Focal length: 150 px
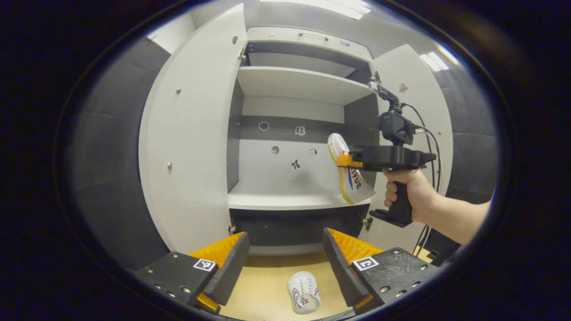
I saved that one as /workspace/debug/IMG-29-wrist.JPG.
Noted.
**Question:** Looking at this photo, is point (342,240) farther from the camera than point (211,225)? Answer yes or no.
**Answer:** no

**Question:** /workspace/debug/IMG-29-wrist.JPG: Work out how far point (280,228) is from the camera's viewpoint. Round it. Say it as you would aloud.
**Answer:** fifty-three centimetres

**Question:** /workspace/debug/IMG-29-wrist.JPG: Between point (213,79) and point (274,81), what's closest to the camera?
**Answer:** point (213,79)

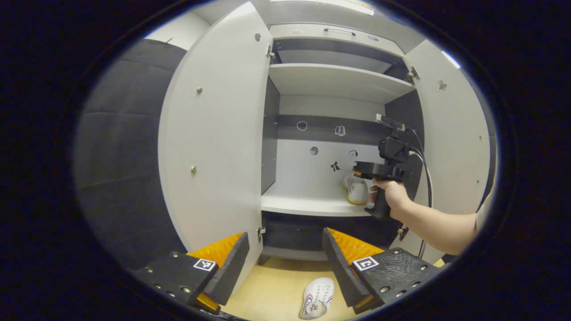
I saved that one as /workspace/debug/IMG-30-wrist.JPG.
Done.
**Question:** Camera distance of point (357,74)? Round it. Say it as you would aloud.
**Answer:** thirty centimetres

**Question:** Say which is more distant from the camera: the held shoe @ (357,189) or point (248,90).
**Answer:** the held shoe @ (357,189)

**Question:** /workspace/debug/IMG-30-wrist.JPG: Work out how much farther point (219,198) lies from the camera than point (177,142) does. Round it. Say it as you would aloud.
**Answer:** eight centimetres

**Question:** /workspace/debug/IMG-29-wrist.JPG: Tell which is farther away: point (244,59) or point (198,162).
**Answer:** point (244,59)

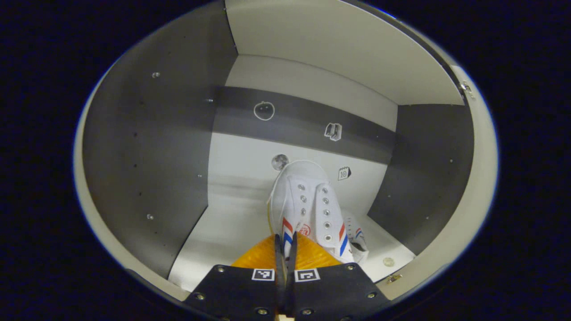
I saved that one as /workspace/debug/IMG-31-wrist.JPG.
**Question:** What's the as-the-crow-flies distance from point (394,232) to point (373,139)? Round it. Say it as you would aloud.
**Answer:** twenty-seven centimetres

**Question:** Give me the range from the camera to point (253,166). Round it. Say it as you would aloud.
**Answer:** twenty-six centimetres

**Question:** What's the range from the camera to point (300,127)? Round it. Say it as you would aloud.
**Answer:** twenty-five centimetres

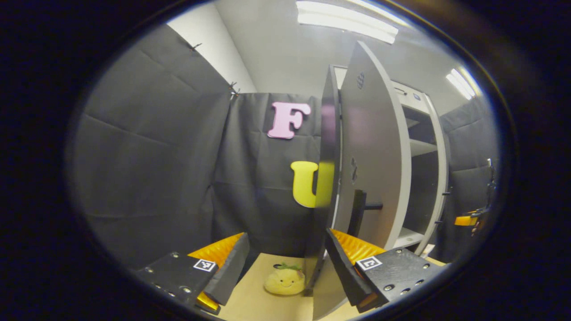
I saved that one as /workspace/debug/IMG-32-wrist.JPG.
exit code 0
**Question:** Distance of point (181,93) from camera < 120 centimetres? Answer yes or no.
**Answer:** yes

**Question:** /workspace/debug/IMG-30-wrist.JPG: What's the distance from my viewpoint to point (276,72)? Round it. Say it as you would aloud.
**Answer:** thirty-five centimetres

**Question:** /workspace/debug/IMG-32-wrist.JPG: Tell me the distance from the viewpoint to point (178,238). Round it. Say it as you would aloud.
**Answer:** fifty-four centimetres

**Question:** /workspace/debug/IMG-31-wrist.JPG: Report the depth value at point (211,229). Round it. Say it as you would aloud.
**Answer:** nineteen centimetres

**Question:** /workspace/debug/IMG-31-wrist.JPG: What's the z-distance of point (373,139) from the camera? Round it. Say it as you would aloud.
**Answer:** twenty-nine centimetres

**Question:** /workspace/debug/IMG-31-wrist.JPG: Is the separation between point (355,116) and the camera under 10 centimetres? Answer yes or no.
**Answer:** no

